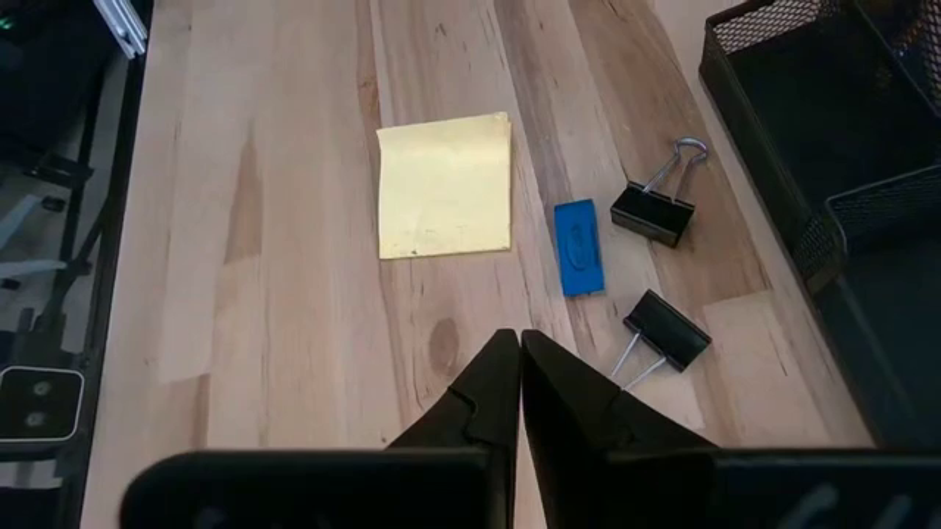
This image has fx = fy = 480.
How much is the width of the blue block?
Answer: 2.0 centimeters
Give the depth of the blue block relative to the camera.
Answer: 22.9 centimeters
